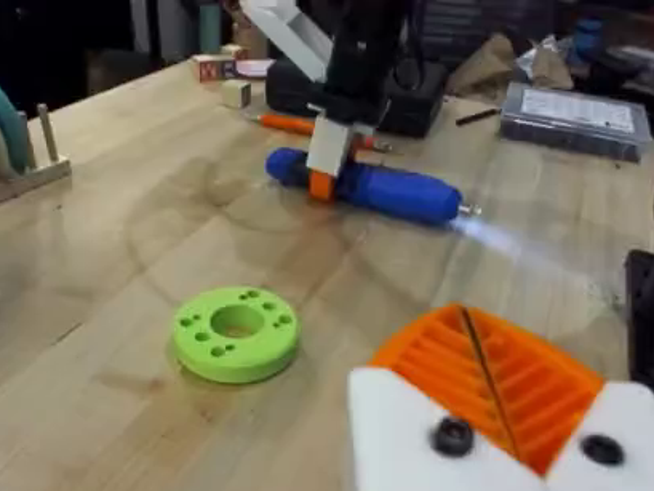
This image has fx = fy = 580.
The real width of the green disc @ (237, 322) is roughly 0.08 metres.
